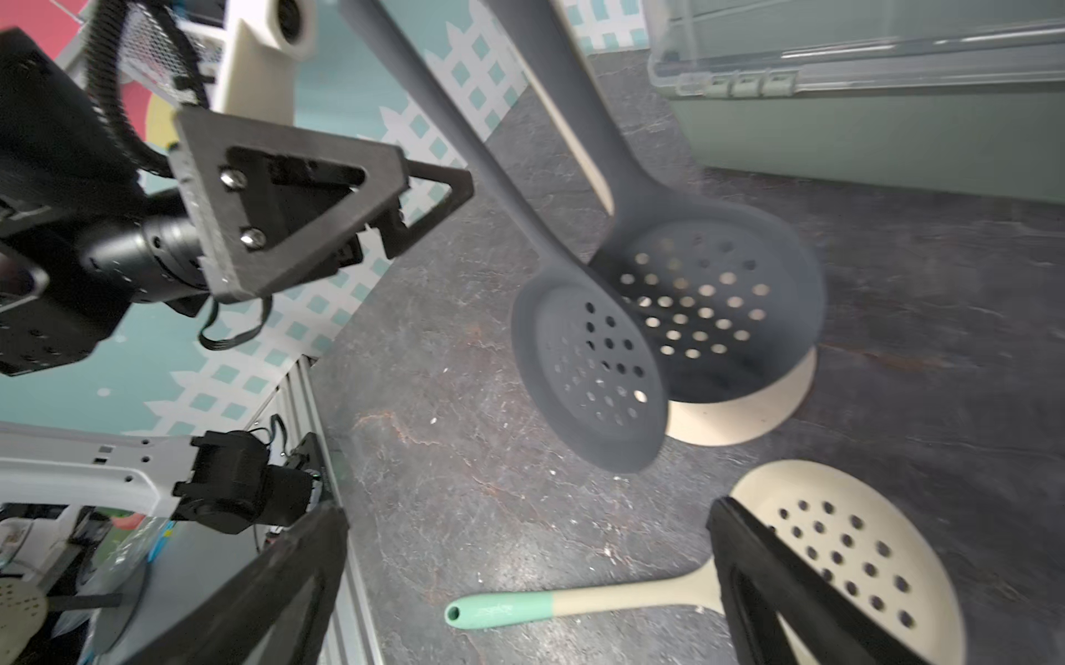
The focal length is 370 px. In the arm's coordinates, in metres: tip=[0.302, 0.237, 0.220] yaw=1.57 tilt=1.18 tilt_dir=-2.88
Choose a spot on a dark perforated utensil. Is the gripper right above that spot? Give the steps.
Dark perforated utensil: pixel (715, 273)
Going straight down, the gripper lands at: (700, 585)
Gap right in the image ≈ 0.063 m
Gap up in the image ≈ 0.103 m
Image right, in the arm's axes = (cos(yaw), sin(yaw)) = (cos(1.57), sin(1.57)) = (0.001, 1.000)
Image up, in the arm's axes = (-sin(yaw), cos(yaw)) = (-1.000, 0.001)
Move = gap right × image right + gap up × image up = 0.063 × (0.001, 1.000) + 0.103 × (-1.000, 0.001) = (-0.103, 0.063) m
New position = tip + move = (0.302, 0.237) + (-0.103, 0.063) = (0.199, 0.300) m
Length of the move = √((-0.103)² + 0.063²) = 0.121 m
Lined up (within 0.02 m)? 0.121 ≥ 0.02, so no
